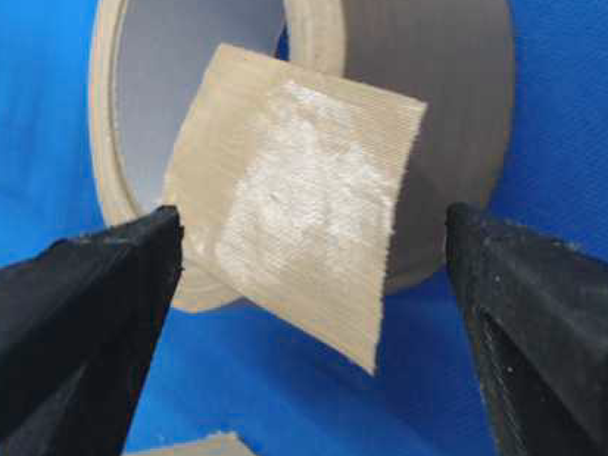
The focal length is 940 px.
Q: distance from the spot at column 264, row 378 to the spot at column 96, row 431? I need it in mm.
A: The distance separating the spot at column 264, row 378 and the spot at column 96, row 431 is roughly 145 millimeters.
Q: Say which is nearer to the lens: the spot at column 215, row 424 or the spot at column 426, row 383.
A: In this photo, of the spot at column 215, row 424 and the spot at column 426, row 383, the one closer to the camera is the spot at column 426, row 383.
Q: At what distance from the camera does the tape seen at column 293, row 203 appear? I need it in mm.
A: In this image, the depth of the tape seen at column 293, row 203 is roughly 175 millimeters.
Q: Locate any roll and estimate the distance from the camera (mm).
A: column 389, row 41, 171 millimeters
